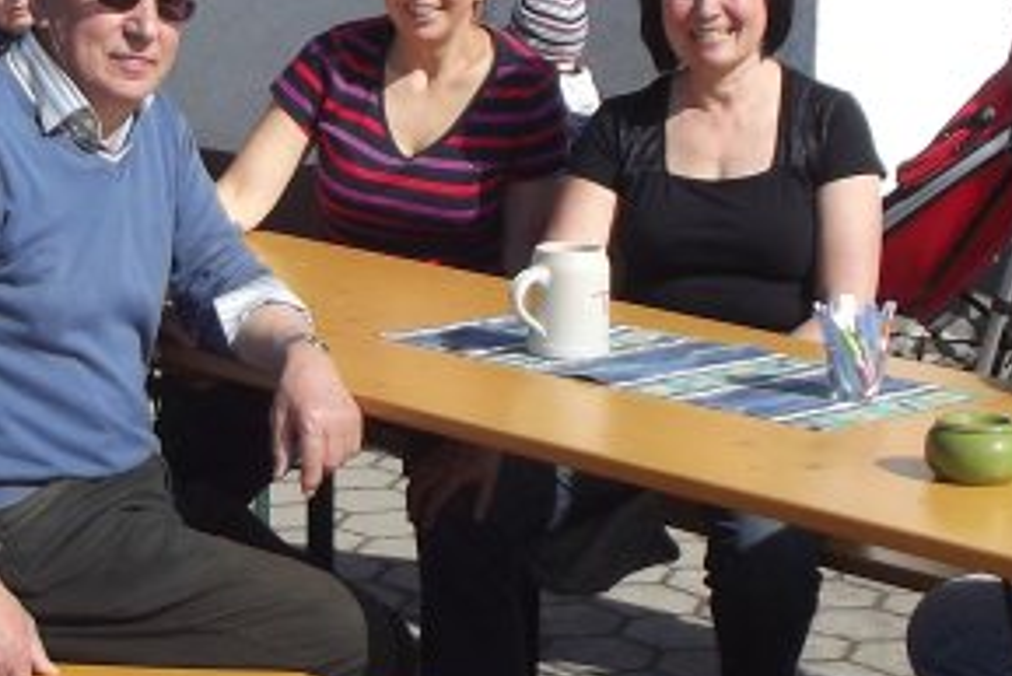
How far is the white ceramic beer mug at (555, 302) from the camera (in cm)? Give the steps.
Opposite edges: (560, 243), (561, 362)
Real span ≈ 17.3 cm
Apparent span = √((561 - 560)² + (362 - 243)²) = 119 px
Focal length ≈ 2620 px
Distance from the camera = focal length · real span / apparent span = 2620 · 17.3 / 119 = 380.9 cm
